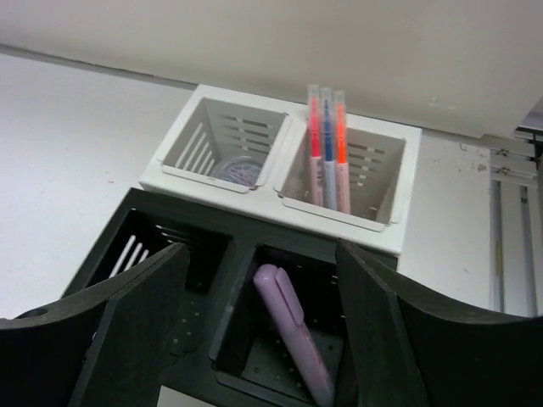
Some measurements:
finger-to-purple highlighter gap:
6 cm
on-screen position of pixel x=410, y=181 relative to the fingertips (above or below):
above
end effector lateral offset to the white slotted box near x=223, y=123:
left: 4 cm
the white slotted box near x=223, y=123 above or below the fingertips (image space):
above
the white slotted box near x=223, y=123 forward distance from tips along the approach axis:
16 cm
